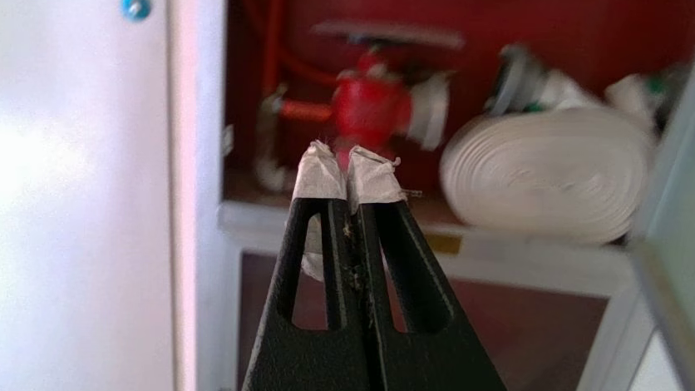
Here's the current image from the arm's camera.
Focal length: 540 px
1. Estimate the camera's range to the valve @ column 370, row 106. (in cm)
Roughly 76.4 centimetres.
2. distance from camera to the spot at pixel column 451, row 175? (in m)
Roughly 0.801 metres.
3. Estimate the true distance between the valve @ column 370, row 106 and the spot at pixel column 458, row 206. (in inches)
My estimate is 7.7 inches.
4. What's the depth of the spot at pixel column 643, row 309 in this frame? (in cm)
It's 81.5 centimetres away.
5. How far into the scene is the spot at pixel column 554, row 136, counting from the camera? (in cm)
Maybe 76.8 centimetres.
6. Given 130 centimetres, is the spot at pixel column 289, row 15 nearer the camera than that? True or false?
true
